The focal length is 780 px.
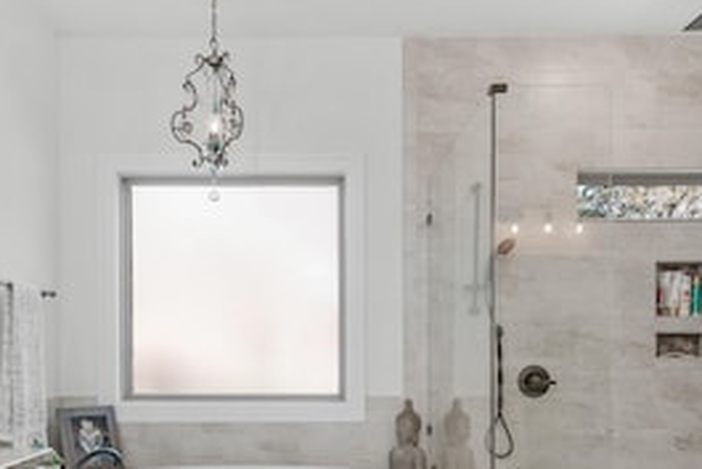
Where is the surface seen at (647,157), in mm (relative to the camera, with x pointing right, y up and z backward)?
(1405, 337, -3908)

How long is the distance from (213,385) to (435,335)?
1117mm

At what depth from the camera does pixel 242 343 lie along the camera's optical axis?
149 inches

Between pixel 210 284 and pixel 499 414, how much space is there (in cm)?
164

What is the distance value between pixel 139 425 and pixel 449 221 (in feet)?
5.60

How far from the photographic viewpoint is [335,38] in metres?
3.82

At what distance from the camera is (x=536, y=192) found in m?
3.77

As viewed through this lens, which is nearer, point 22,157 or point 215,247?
point 22,157

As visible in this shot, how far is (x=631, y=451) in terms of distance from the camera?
12.1ft

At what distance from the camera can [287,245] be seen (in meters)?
3.88

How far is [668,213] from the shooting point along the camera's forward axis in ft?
12.8

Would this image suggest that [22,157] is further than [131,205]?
No

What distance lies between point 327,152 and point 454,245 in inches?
34.2

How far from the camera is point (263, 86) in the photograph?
149 inches

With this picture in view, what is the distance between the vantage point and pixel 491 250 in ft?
9.22

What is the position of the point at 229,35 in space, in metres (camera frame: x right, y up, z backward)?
(-0.57, 0.89, -3.76)

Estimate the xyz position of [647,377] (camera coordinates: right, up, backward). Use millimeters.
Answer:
(1419, -702, -3761)

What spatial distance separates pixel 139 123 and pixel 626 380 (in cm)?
262

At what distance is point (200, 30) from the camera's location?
3.70 m

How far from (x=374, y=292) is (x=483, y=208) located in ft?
2.95
